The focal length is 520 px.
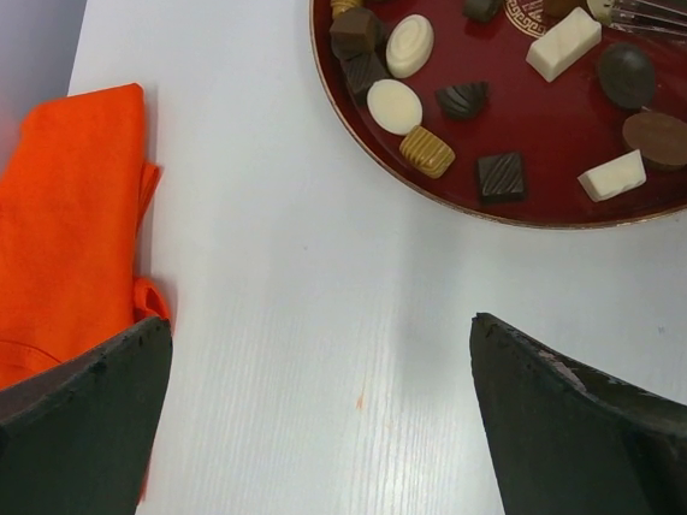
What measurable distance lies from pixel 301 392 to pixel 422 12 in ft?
0.83

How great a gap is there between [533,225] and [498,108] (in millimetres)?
80

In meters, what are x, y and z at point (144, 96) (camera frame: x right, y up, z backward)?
(-0.154, 0.124, -0.396)

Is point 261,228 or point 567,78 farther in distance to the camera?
point 261,228

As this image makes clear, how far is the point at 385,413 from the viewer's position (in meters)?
0.31

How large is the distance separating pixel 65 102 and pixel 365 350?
304 millimetres

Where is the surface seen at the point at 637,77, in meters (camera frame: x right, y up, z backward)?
(0.153, 0.094, -0.275)

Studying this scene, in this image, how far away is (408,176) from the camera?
308 millimetres

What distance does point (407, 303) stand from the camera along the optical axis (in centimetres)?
31.2

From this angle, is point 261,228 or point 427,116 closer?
point 427,116

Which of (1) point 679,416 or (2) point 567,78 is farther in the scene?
(2) point 567,78

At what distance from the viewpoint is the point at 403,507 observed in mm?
296

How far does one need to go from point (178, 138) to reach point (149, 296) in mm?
119

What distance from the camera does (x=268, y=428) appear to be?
0.33 metres

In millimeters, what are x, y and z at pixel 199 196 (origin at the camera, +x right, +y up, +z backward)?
(-103, 43, -368)

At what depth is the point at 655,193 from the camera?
0.894ft

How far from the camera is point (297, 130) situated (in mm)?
352

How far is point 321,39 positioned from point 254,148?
0.09m

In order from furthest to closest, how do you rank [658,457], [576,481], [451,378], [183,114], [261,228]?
[183,114] > [261,228] > [451,378] > [576,481] > [658,457]

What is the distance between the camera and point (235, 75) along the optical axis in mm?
374

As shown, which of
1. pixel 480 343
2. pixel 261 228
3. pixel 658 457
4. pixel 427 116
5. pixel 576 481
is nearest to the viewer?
pixel 658 457

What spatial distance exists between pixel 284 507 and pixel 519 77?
0.965 ft

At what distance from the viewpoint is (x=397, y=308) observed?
0.31 metres
